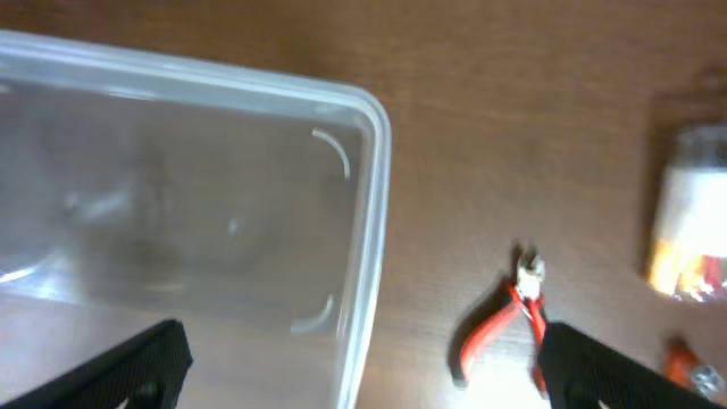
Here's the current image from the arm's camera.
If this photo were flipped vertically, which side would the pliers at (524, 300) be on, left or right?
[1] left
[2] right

[2]

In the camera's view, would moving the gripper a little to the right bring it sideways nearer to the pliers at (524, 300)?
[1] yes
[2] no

[1]

